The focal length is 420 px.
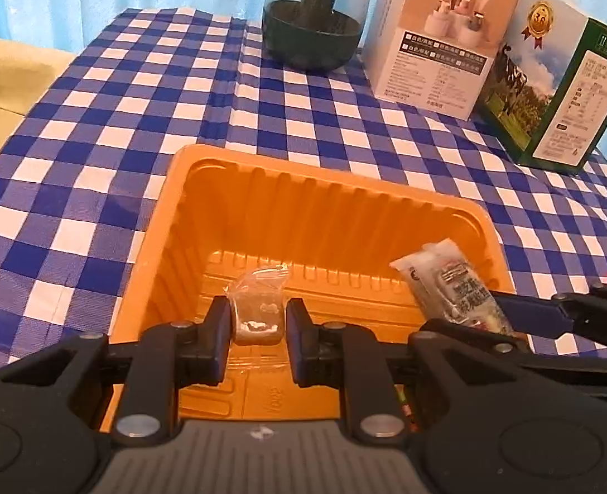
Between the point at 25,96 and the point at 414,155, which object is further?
the point at 25,96

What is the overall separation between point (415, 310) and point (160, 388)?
0.785ft

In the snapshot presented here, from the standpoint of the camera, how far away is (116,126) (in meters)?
0.329

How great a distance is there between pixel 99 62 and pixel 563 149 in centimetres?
56.6

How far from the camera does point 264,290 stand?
145 millimetres

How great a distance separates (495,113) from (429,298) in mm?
402

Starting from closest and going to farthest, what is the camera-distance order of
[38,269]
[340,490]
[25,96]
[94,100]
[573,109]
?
[340,490], [38,269], [94,100], [573,109], [25,96]

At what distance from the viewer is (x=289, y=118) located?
0.398 metres

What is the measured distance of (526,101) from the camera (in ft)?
1.380

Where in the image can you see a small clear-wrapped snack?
(258, 316)

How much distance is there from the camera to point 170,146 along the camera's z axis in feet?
1.073

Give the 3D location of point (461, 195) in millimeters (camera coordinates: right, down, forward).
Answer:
(152, -46, 377)

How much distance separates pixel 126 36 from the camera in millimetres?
449

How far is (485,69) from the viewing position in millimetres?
437

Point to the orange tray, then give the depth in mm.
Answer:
(183,209), 217 mm

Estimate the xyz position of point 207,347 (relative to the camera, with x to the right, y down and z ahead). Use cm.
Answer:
(-2.3, 2.5, 9.9)

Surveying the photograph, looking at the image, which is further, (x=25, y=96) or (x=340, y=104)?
(x=25, y=96)

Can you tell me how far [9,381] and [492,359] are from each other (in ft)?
0.339

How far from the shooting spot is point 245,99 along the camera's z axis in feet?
1.318
